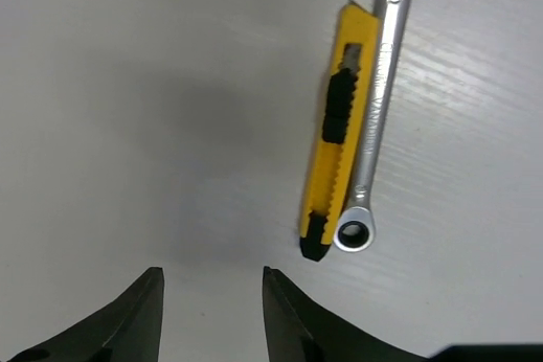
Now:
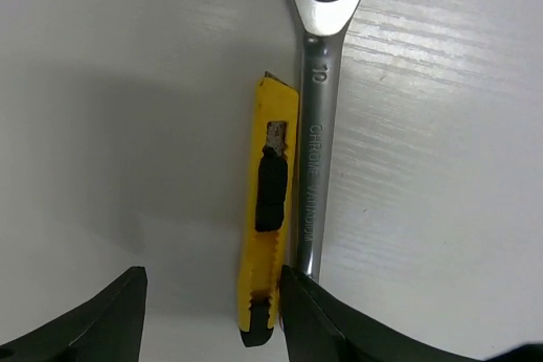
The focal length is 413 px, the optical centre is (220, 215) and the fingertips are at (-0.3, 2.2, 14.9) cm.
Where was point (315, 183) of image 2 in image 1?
[378, 98]
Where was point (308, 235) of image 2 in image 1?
[367, 149]
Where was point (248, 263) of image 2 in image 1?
[315, 171]
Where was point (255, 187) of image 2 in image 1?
[325, 100]
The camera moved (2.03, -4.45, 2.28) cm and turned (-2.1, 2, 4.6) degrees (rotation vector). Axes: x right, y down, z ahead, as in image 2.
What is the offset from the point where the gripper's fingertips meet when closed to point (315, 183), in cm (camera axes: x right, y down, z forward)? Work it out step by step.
In image 1: (378, 98)
Lens distortion: small
With the camera's turn undone = (378, 98) rotated by (2.1, -2, -4.6) degrees = (353, 71)
Parallax in y = 71 - 183 = -112 px
Pixels from centre = 71 - 215 = -144 px
Depth = (focal length × move down - pixels from centre × move ahead) / parallax = (413 × (-4.45) - (-144) × 2.28) / (-112) = (-1837.85 - (-328.32)) / (-112) = -1509.53 / (-112) = 13.5 cm
Right of the camera = (x - centre x) × depth / focal length = (315 - 220) × 13.5 / 413 = 3.1 cm
Down from the camera = (y - centre y) × depth / focal length = (183 - 215) × 13.5 / 413 = -1.0 cm
From the fingertips = (right, down, depth) - fingertips = (3.1, -1.0, 13.5) - (-0.3, 2.2, 14.9) = (3.4, -3.2, -1.4) cm
Would the fingertips close on that exact spot? no
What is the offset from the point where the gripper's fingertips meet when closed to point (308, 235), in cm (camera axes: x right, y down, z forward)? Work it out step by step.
In image 1: (367, 149)
Lens distortion: small
With the camera's turn undone = (367, 149) rotated by (2.1, -2, -4.6) degrees = (346, 123)
Parallax in y = 123 - 235 = -112 px
Pixels from centre = 123 - 215 = -92 px
Depth = (focal length × move down - pixels from centre × move ahead) / parallax = (413 × (-4.45) - (-92) × 2.28) / (-112) = (-1837.85 - (-209.76)) / (-112) = -1628.09 / (-112) = 14.5 cm
Right of the camera = (x - centre x) × depth / focal length = (308 - 220) × 14.5 / 413 = 3.1 cm
Down from the camera = (y - centre y) × depth / focal length = (235 - 215) × 14.5 / 413 = 0.7 cm
From the fingertips = (right, down, depth) - fingertips = (3.1, 0.7, 14.5) - (-0.3, 2.2, 14.9) = (3.4, -1.5, -0.4) cm
Would the fingertips close on that exact spot? maybe
